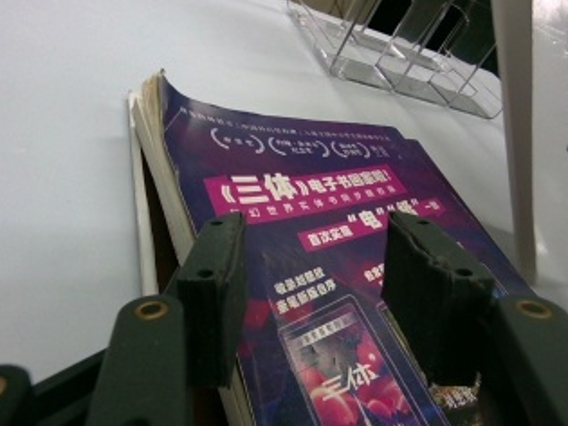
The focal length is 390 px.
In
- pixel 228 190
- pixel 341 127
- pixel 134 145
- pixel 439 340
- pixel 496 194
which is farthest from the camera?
pixel 496 194

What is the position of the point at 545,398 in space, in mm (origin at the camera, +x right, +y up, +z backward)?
(29, -20, -42)

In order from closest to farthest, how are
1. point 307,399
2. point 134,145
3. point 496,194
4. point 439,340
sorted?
point 439,340, point 307,399, point 134,145, point 496,194

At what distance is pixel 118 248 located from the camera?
0.155 meters

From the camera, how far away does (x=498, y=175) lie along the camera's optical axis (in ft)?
1.193

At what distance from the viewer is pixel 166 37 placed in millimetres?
289

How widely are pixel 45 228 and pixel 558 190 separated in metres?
0.258

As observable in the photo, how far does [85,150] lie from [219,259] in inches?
5.26

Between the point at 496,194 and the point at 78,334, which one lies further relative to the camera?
the point at 496,194

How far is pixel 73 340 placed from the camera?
126mm

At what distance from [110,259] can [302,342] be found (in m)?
0.079

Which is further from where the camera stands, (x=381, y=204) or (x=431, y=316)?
(x=381, y=204)

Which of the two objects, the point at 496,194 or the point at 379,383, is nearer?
the point at 379,383

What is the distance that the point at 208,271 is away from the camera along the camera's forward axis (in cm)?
7.8

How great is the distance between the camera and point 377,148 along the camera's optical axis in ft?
0.849

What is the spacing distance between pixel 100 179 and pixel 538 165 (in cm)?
23.4

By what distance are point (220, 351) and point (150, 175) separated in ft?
0.410

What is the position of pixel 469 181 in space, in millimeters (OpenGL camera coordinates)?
(157, 27, -330)

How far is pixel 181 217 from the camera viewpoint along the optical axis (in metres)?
0.147

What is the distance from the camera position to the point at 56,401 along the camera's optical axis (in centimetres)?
6.2

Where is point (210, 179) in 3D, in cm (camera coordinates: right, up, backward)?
(-3.1, 1.4, -16.6)

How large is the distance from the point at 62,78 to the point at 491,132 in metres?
0.423

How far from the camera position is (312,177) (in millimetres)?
204
